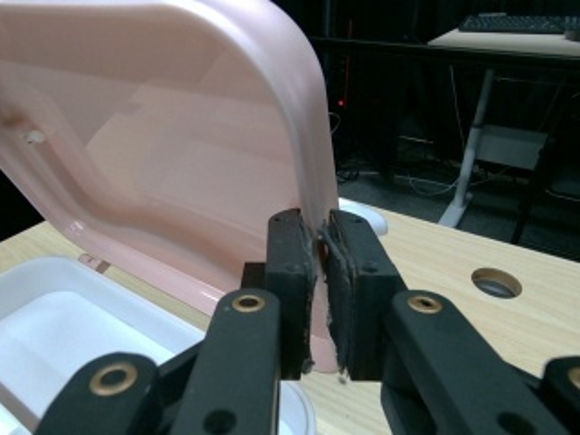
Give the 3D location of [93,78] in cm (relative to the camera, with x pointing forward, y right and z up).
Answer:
(16.2, -8.2, 5.8)

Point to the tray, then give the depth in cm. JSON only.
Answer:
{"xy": [6, 334], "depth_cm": 23.3}

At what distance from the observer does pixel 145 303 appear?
22.2 centimetres

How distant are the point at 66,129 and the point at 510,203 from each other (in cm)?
198.7

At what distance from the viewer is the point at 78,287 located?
0.256 meters

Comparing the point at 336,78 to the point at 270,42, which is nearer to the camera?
the point at 270,42

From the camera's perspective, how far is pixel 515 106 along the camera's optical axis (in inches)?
59.88

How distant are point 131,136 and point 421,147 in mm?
2127

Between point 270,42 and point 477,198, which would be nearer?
point 270,42

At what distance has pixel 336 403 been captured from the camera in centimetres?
31.0

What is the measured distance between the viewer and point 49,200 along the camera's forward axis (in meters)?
0.229

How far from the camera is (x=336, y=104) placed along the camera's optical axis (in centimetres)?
198.0

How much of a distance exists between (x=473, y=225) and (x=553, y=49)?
0.846 meters

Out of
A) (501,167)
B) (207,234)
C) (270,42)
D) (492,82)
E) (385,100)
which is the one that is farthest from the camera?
(501,167)

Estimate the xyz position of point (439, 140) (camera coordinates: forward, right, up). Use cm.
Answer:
(205.8, 77.4, 40.0)

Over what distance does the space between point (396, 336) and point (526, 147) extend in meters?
1.691

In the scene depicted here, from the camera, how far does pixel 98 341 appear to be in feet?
0.756

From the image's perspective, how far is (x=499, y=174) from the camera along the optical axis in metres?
1.885
